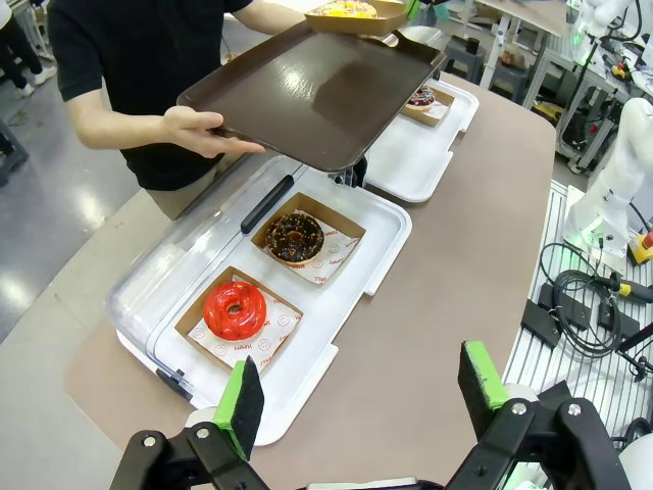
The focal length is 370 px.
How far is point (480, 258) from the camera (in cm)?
62.8
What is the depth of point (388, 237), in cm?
62.6
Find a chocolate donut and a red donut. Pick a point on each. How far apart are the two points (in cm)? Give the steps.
Chocolate donut: pixel (296, 237), depth: about 59.6 cm
Red donut: pixel (235, 306), depth: about 52.0 cm
Difference across the image: about 13.2 cm
Depth difference = 59.6 - 52.0 = 7.6 cm
Distance = sqrt(difference across the image^2 + depth difference^2) = sqrt(13.2^2 + 7.6^2) = 15.2 cm
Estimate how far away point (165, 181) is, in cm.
81.3
